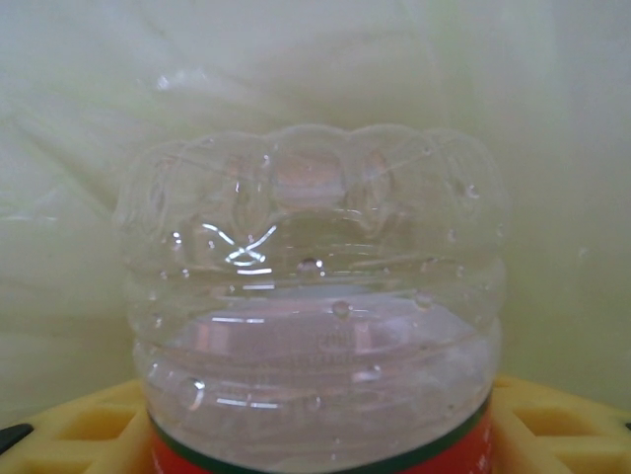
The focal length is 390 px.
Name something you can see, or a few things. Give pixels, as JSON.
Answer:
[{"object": "pale liner", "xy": [296, 59]}, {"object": "clear plastic bottle", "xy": [310, 296]}]

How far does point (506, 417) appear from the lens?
0.218ft

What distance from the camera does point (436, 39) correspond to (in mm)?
274

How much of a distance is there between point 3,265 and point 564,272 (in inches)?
17.22

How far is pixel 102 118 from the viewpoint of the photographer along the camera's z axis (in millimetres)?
295

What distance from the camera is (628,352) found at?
0.260 metres

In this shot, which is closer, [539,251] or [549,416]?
[549,416]

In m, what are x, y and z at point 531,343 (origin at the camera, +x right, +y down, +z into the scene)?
(0.153, 0.072, 0.273)

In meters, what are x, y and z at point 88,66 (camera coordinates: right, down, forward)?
(-0.157, -0.120, 0.266)

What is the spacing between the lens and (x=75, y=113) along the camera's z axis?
294 millimetres

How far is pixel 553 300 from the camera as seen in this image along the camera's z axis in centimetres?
27.4

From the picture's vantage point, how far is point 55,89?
27.9cm

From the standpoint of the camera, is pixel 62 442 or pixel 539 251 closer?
pixel 62 442

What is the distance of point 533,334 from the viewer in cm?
27.4

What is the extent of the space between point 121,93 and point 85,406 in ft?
0.889

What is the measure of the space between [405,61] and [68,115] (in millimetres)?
255

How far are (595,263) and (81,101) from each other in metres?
0.393

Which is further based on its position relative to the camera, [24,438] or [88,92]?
[88,92]
